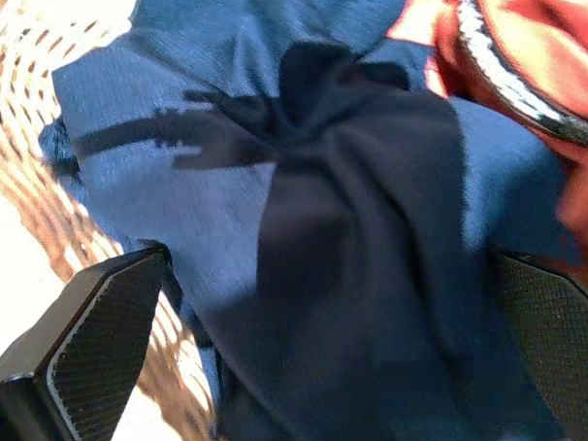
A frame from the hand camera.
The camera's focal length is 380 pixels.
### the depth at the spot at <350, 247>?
Approx. 4.3 in.

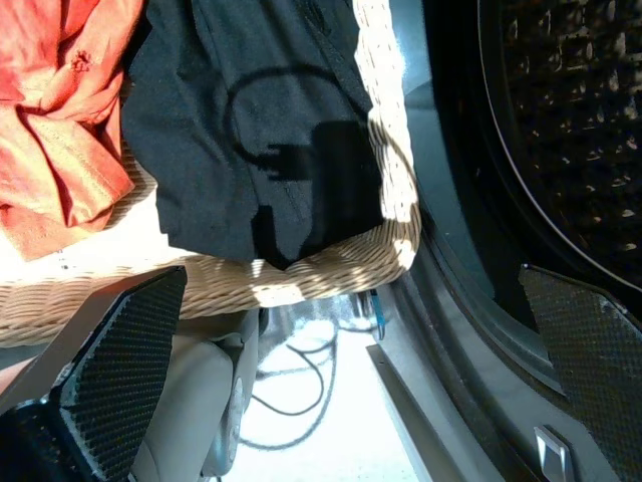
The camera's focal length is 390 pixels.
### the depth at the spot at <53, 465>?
Approx. 2.4 in.

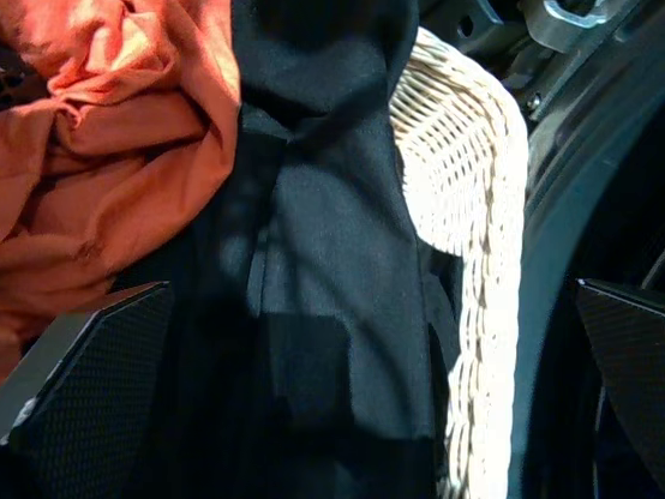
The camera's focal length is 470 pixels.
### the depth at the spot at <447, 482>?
Approx. 7.7 in.

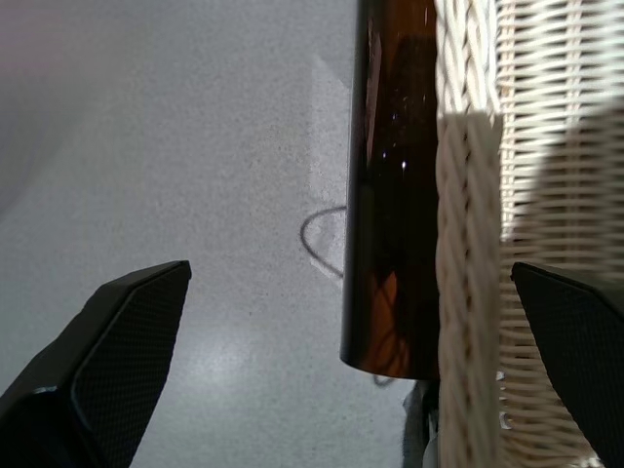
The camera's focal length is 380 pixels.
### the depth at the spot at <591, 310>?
Approx. 3.0 in.

